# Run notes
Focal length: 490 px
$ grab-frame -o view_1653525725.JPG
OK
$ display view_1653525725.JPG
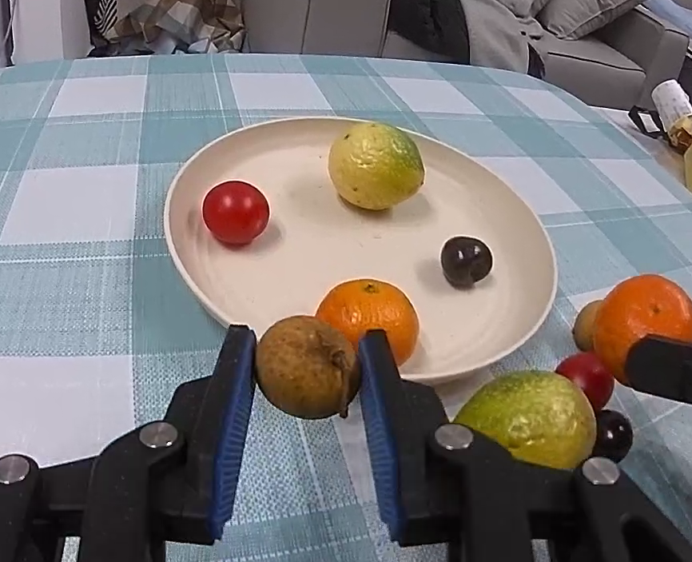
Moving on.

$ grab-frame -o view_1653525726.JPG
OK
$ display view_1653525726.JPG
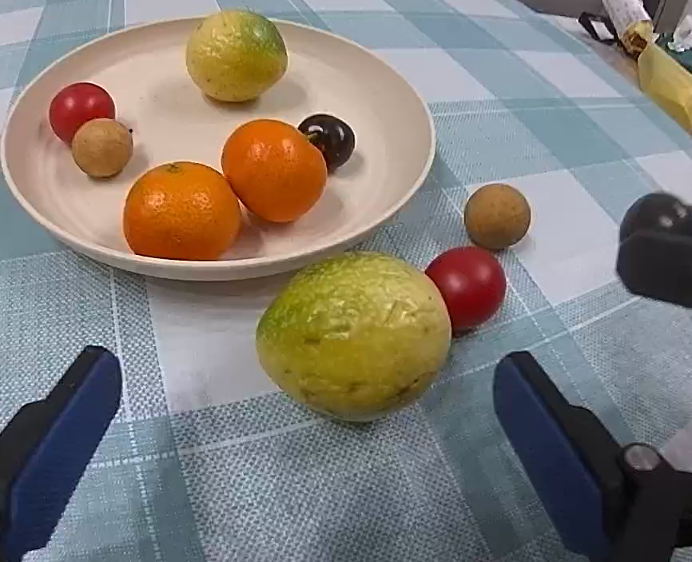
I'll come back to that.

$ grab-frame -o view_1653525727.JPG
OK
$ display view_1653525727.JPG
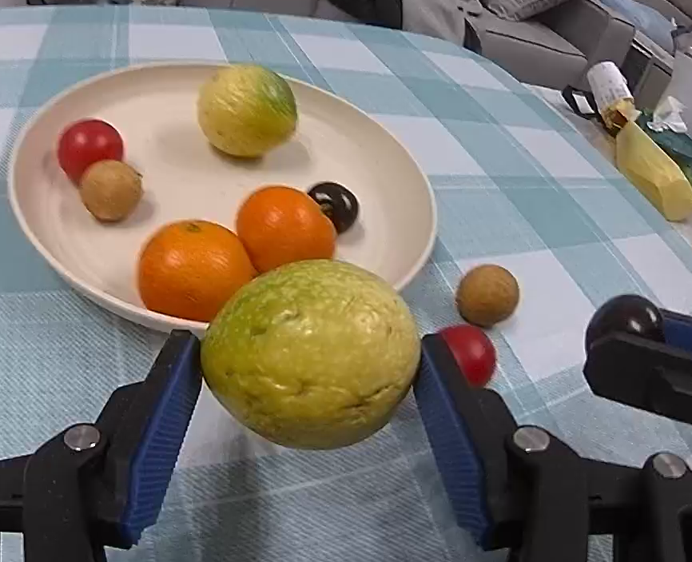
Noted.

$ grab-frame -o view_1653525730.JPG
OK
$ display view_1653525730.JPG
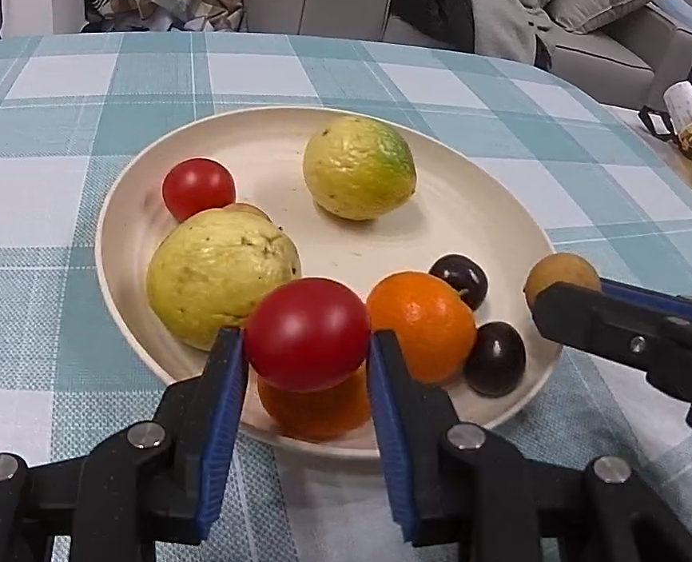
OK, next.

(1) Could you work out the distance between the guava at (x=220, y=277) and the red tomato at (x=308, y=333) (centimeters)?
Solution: 4.0
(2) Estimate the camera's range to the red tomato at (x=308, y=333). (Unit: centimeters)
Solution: 11.1
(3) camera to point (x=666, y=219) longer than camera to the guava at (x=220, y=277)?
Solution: Yes.
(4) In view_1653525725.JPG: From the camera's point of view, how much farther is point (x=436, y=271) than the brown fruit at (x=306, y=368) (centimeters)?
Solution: 14.1
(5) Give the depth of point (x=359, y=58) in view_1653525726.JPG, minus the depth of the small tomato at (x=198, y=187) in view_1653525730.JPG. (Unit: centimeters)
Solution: 6.1
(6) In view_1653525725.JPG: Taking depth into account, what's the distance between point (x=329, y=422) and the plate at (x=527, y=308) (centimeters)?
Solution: 10.8
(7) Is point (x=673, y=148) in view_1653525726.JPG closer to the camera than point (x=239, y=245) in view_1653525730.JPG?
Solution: No.
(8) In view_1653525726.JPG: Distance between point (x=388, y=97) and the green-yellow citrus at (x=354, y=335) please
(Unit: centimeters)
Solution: 16.3
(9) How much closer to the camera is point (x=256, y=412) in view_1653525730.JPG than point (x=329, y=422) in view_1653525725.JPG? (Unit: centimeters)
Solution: 3.6
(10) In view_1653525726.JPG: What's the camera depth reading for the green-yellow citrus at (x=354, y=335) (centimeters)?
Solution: 11.7
